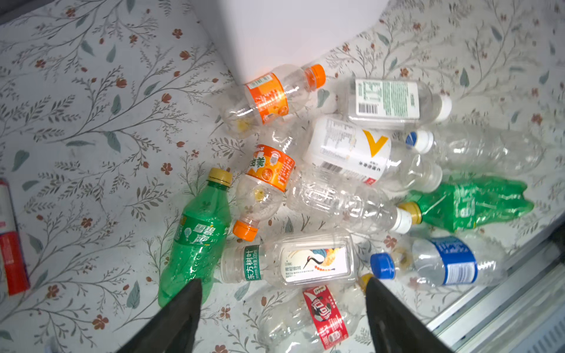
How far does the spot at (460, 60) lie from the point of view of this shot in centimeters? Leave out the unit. 34.6
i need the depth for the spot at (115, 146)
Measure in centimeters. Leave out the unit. 29.7
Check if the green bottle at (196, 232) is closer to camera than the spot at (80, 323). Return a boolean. true
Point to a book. not in this picture
